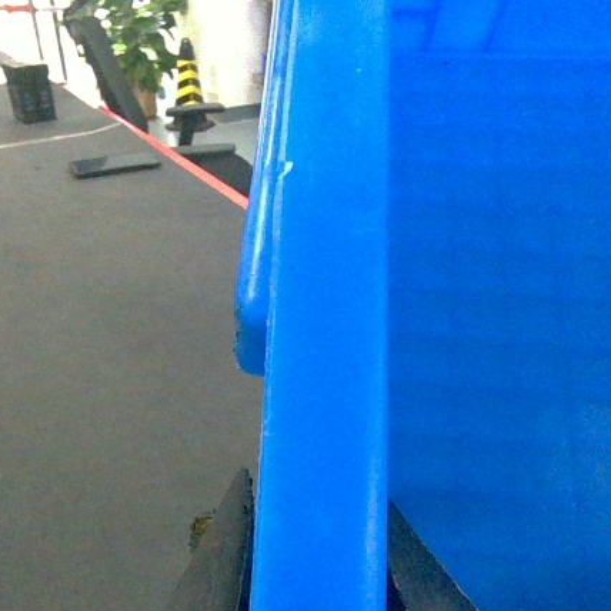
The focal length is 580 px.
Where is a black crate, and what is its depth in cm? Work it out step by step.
Location: (30, 93)
Edges: (8, 95), (51, 87)
Span in the image = sqrt((51 - 8)^2 + (95 - 87)^2) = 44 px
Actual span: about 10.7 cm
Distance = focal length * actual span / span in the image = 580 * 10.7 / 44 = 141.0 cm
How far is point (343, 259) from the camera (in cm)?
7.5
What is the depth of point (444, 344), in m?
0.236
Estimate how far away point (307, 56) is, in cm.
8.9
